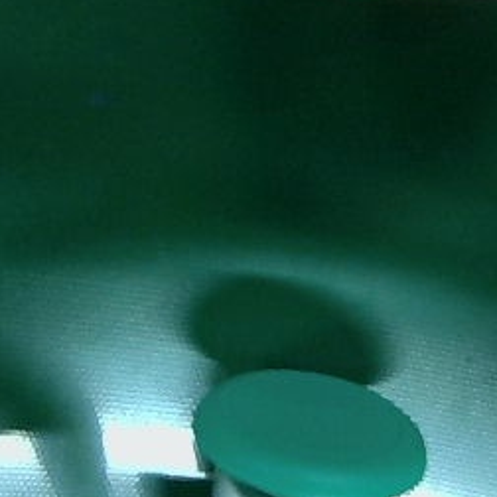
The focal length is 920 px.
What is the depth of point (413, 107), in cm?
14.9
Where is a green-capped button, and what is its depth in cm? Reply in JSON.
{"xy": [308, 438], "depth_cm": 13.8}
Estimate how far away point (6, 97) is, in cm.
14.2
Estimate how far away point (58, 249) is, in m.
0.149
